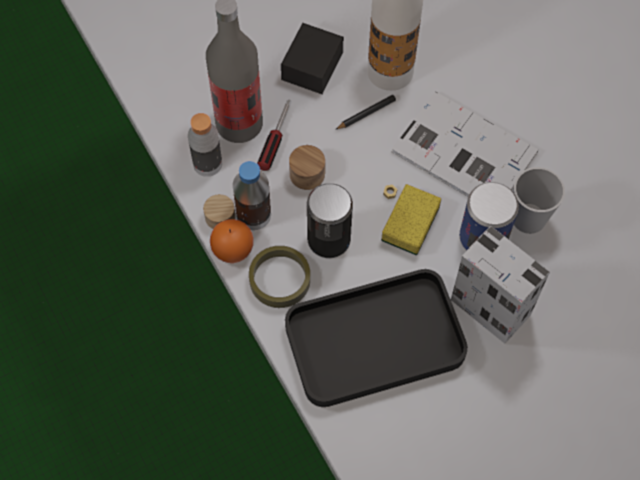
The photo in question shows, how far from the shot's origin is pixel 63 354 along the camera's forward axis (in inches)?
98.22

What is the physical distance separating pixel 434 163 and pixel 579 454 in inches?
19.39

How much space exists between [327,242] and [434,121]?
29.5 centimetres

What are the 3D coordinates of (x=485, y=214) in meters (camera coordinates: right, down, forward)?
(0.235, -0.036, 1.652)

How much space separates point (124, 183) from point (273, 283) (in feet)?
3.428

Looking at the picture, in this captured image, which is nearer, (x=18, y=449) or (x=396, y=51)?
(x=396, y=51)

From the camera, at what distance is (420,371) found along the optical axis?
163.6 cm

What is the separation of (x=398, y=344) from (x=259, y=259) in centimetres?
24.0

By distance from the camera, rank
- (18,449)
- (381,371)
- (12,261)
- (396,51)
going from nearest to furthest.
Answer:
(381,371)
(396,51)
(18,449)
(12,261)

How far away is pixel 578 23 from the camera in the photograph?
6.335ft

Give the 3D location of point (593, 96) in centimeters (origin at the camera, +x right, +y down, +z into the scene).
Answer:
(44.0, -23.1, 186.9)

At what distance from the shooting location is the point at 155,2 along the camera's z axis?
6.388ft

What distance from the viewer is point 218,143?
5.726 ft

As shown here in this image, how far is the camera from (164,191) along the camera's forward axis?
2.668m

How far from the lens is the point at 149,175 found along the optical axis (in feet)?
8.813

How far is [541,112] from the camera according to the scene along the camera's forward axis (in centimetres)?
185.5
